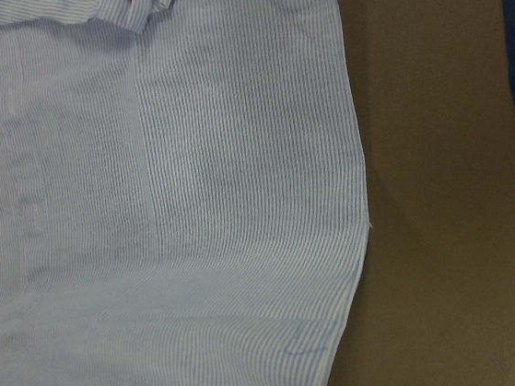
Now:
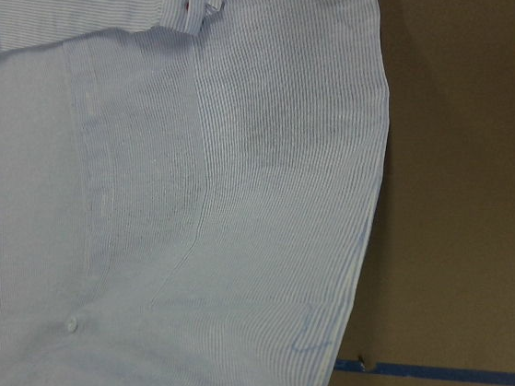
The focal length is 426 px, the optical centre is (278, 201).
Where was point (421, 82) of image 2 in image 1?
[395, 99]
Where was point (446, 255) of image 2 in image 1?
[425, 293]
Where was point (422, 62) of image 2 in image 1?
[396, 77]
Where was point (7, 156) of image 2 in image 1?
out of view
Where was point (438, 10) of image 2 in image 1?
[412, 21]
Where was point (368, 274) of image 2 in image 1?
hidden
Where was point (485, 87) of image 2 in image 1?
[465, 106]
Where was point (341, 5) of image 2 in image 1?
[306, 13]
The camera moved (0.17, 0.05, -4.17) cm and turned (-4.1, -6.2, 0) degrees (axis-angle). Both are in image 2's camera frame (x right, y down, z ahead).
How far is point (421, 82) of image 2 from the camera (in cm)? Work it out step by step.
Match in image 1: (395, 99)
Lens distortion: small
Without the rotation = (395, 99) rotated by (4.1, 6.2, 0) degrees = (449, 62)
Disparity in x = 449 − 421 = 28 px
Pixels from centre = 449 − 278 = 171 px
Depth = (focal length × move right − pixels from centre × move ahead) / disparity = (426 × 0.17 − 171 × (-4.17)) / 28 = (72.42 − (-713.07)) / 28 = 785.49 / 28 = 28.1 cm
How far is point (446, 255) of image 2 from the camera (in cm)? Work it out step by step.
Match in image 1: (425, 293)
Lens distortion: small
Without the rotation = (425, 293) rotated by (4.1, 6.2, 0) degrees = (476, 265)
Disparity in x = 476 − 446 = 30 px
Pixels from centre = 476 − 278 = 198 px
Depth = (focal length × move right − pixels from centre × move ahead) / disparity = (426 × 0.17 − 198 × (-4.17)) / 30 = (72.42 − (-825.66)) / 30 = 898.08 / 30 = 29.9 cm
